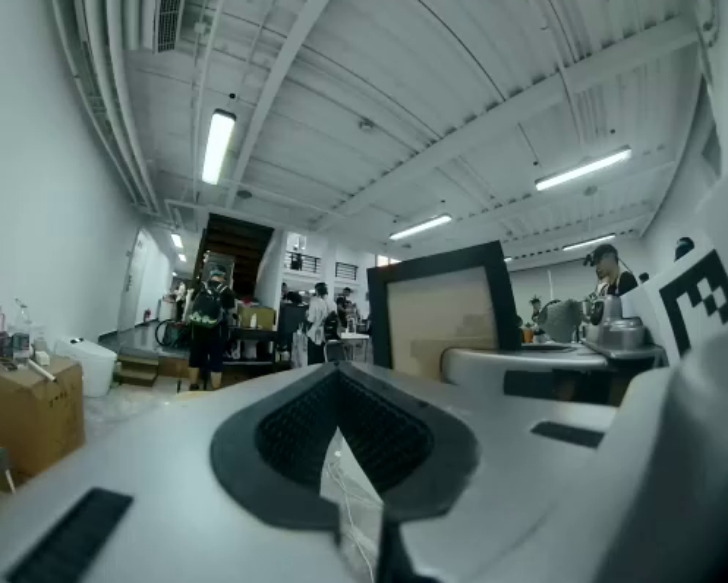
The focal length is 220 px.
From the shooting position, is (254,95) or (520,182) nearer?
(254,95)

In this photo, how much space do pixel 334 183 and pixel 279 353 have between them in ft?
9.266

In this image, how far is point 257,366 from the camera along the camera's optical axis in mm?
2875

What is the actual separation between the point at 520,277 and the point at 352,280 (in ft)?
12.751

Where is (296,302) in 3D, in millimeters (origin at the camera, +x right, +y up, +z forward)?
(-1249, -226, 4016)

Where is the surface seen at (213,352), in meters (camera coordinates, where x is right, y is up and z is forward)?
(-1.640, -0.736, 2.115)

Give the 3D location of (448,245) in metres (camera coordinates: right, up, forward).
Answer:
(1.966, 1.014, 4.907)

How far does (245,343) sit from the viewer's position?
3.222 meters

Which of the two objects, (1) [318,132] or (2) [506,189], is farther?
(2) [506,189]

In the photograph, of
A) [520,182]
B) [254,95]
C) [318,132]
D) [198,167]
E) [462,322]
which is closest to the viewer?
[462,322]

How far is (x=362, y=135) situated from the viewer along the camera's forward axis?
1.829 metres

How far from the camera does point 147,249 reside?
10.886 feet

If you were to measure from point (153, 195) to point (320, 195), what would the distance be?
2441 millimetres

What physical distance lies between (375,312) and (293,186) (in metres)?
3.060

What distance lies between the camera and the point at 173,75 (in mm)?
823

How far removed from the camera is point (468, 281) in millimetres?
160

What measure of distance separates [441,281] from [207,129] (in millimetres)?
2589

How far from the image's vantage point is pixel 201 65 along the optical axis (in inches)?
32.68

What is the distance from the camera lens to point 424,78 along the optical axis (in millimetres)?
1201

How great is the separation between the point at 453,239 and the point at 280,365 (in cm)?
424.2

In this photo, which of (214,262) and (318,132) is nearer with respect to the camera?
(318,132)

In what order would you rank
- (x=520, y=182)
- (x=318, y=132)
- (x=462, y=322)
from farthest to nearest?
(x=520, y=182), (x=318, y=132), (x=462, y=322)

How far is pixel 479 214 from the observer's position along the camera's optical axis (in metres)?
3.423
